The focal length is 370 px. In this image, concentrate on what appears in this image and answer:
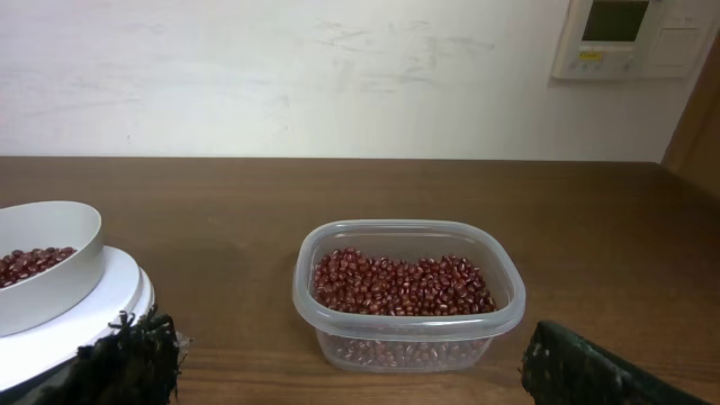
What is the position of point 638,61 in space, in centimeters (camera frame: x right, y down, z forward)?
(43.4, -21.7, 55.7)

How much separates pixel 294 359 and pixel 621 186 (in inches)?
22.07

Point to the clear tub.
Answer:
(407, 321)

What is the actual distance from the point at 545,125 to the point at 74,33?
2.430 ft

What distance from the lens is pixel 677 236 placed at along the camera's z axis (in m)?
0.447

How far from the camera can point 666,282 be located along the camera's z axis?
1.225ft

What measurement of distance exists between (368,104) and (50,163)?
524mm

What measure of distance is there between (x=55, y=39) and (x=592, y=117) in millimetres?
844

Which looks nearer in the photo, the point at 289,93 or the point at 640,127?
the point at 289,93

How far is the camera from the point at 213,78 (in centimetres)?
56.0

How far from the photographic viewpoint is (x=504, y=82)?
0.577 m

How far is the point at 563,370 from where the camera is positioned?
80mm

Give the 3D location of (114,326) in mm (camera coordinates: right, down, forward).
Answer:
(-178, 92, 265)

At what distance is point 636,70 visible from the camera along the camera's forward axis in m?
0.565

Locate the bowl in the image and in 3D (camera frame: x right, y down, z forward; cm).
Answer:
(46, 295), at (-20.9, 6.3, 24.3)

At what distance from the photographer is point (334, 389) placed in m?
0.263

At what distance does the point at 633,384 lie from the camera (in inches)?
2.42

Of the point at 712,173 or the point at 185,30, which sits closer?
the point at 185,30
